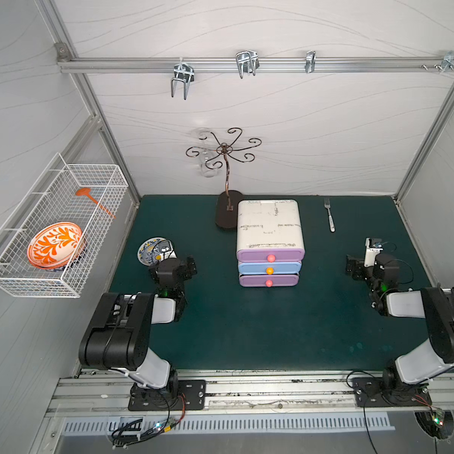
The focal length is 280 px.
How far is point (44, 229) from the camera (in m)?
0.63
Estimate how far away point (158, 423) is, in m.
0.69
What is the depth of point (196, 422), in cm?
71.0
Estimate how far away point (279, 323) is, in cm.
88.6
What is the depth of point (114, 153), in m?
1.04
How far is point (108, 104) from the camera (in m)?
0.93
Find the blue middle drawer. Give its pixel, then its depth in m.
(244, 268), 0.868 m
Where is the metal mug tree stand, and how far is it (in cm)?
(229, 204), 114.4 cm
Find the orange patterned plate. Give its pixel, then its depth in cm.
(55, 245), 65.0 cm
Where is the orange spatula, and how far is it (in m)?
(83, 192), 0.795 m
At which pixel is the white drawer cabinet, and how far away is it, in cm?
(270, 223), 84.8 cm
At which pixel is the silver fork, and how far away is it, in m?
(327, 201), 1.215 m
